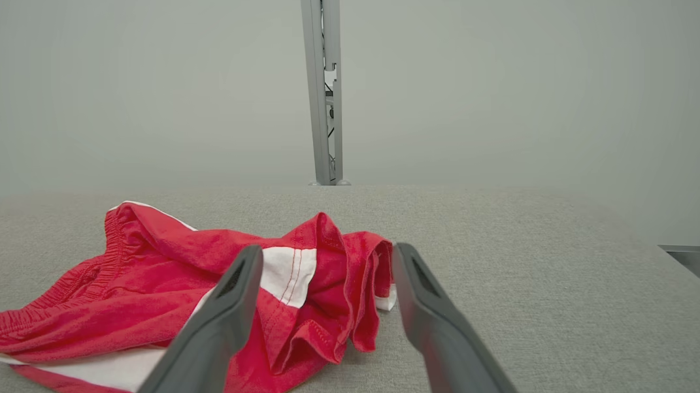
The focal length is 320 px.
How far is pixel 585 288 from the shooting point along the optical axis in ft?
0.96

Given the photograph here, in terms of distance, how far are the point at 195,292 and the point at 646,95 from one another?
0.88 metres

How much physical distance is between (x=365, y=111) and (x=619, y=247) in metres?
0.51

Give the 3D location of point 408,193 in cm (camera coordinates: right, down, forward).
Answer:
(8.0, -0.3, 46.3)

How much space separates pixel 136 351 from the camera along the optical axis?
207 mm

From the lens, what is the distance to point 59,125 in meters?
0.73

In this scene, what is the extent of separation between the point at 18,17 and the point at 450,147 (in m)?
0.97

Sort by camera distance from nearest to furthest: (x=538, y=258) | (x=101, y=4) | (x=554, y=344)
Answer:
(x=554, y=344), (x=538, y=258), (x=101, y=4)

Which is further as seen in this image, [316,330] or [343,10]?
[343,10]

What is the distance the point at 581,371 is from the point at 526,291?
0.251ft

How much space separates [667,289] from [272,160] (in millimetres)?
695

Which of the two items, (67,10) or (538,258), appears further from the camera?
(67,10)

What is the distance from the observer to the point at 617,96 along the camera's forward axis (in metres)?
0.69

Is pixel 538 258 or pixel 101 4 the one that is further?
pixel 101 4

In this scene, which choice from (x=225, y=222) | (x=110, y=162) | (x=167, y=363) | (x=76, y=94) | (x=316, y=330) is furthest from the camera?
(x=110, y=162)

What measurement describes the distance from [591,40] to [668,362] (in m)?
0.63

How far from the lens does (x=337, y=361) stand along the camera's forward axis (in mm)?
186

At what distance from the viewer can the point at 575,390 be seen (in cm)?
20.7

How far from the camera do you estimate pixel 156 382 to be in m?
0.06

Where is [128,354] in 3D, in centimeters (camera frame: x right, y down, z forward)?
(-15.7, 11.1, 20.5)

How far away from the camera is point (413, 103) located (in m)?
0.71

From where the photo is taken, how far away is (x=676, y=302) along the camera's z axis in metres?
0.28

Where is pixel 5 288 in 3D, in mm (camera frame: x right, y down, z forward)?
(-344, 91, 277)
